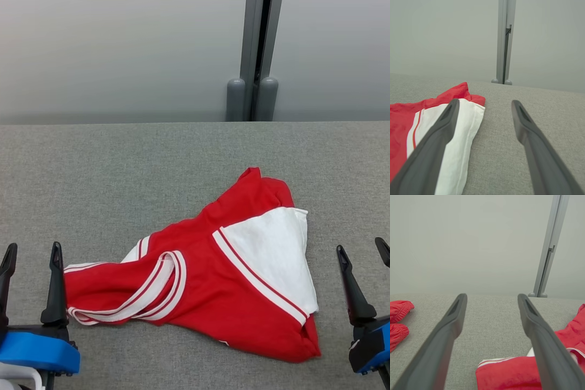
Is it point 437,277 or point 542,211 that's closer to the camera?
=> Point 542,211
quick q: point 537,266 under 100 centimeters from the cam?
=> Yes
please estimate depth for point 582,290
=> 69.9 centimeters
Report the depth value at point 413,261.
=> 67.9 centimeters
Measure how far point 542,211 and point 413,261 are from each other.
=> 65.3 centimeters
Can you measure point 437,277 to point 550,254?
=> 58.8 centimeters
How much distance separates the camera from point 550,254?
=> 62.9 centimeters
